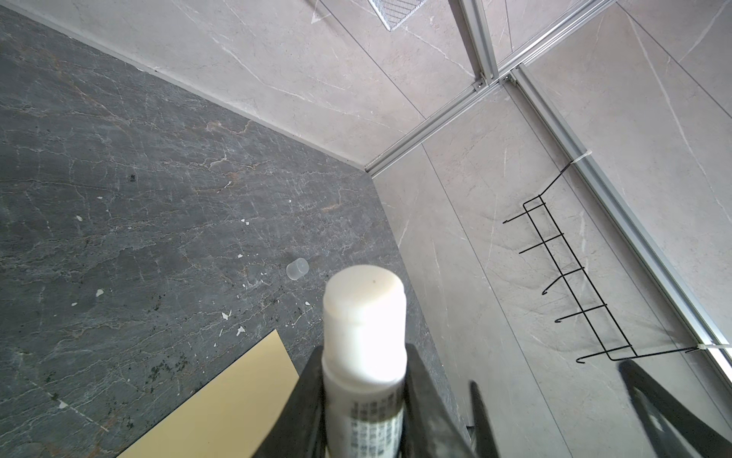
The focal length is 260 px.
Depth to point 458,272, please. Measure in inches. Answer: 27.7
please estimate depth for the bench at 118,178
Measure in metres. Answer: 0.275
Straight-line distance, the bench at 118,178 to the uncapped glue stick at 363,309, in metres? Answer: 0.345
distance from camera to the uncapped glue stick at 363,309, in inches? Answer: 2.5
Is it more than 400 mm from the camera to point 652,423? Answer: no
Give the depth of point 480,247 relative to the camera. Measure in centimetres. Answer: 67.9
